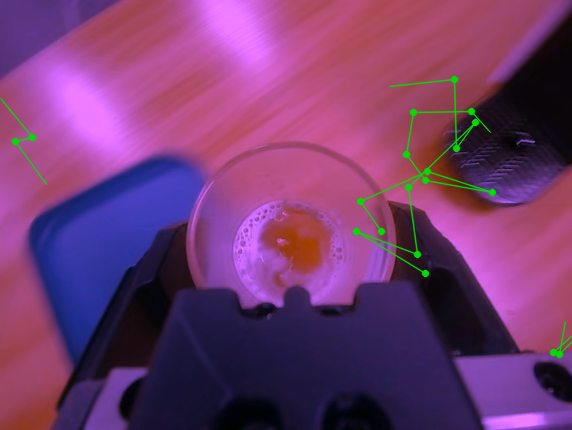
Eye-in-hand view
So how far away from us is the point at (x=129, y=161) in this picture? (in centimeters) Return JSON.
{"result_cm": 24.5}
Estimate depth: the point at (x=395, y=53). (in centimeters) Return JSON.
{"result_cm": 25.2}
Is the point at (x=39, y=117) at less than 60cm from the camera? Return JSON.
{"result": true}
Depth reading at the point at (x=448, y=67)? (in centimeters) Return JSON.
{"result_cm": 24.7}
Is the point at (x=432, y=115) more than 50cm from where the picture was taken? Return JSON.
{"result": false}
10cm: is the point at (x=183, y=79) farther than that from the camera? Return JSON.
{"result": true}
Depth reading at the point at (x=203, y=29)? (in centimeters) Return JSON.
{"result_cm": 26.5}
